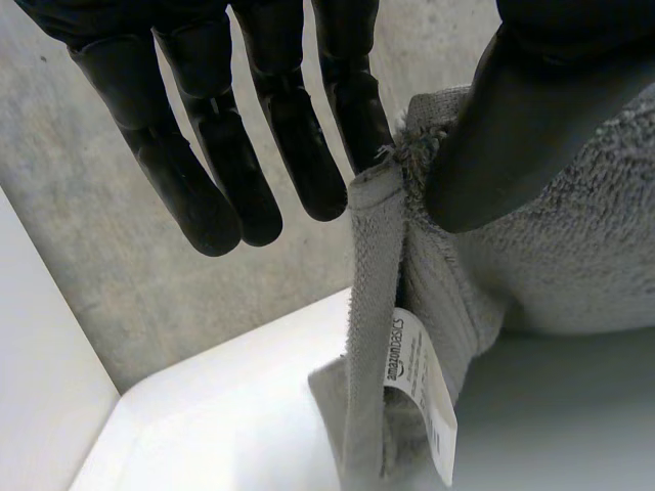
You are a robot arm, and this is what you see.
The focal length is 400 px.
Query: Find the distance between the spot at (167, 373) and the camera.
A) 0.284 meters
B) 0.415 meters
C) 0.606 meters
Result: C
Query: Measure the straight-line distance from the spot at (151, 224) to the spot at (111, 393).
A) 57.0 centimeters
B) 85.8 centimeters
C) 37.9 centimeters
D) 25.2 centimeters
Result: D
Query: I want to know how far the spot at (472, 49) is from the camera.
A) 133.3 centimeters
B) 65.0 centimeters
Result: B
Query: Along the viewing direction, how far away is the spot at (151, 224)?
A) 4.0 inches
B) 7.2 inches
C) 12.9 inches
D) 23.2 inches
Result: D
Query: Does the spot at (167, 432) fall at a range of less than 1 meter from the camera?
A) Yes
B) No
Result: A
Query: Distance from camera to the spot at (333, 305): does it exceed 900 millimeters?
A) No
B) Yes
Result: A
